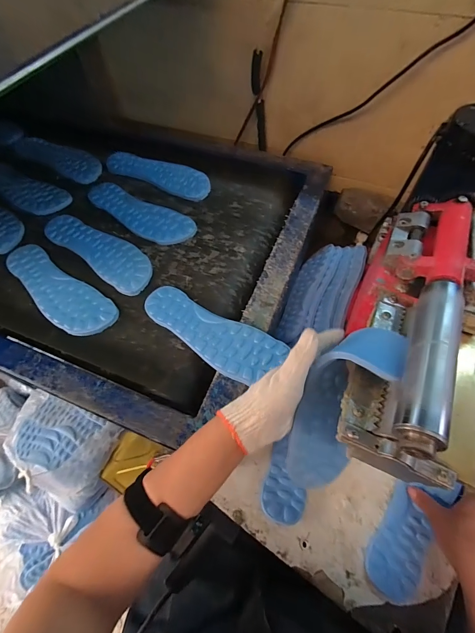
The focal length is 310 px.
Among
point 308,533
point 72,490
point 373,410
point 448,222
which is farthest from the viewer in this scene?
point 72,490

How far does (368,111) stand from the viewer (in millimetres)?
551

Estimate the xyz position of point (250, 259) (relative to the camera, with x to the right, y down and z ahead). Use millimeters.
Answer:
(23, -99, 540)

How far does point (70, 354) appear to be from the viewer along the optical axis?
1.512ft

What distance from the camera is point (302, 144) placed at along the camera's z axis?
25.46 inches

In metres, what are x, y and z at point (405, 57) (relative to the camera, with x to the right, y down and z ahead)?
(0.255, -0.392, 0.474)

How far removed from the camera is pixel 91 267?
0.526 meters

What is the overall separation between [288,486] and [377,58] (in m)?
0.659

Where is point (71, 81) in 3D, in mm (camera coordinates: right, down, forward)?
(-348, -493, 656)

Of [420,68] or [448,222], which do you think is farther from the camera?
[420,68]

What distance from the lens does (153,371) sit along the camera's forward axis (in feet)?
1.423

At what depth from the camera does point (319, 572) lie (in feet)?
1.319

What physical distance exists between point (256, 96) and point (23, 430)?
0.876 m

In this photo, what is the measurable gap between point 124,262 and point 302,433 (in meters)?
0.390

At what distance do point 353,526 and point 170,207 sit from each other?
1.937ft

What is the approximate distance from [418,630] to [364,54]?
2.608 feet

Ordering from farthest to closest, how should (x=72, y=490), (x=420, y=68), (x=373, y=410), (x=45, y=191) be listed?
(x=72, y=490) → (x=45, y=191) → (x=420, y=68) → (x=373, y=410)

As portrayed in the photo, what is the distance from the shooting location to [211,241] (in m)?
0.551

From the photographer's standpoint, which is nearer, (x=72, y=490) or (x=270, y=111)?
(x=270, y=111)

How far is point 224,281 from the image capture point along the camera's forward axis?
20.00 inches

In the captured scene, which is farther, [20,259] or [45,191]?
[45,191]

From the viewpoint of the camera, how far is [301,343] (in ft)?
1.028

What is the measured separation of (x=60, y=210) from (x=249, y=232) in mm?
375
